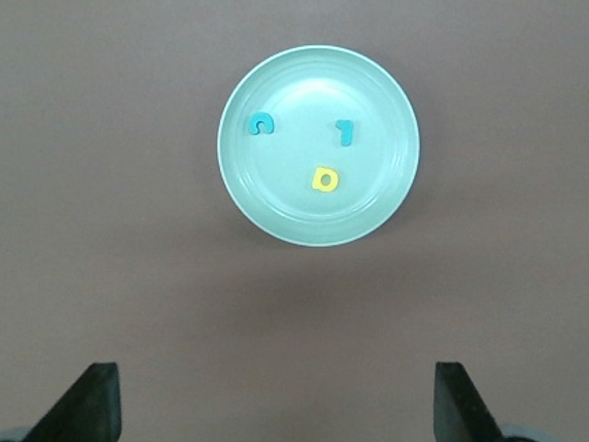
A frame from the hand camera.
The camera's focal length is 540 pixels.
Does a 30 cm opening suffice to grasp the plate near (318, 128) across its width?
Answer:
Yes.
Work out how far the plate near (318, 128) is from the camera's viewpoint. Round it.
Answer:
It's 54 cm away.
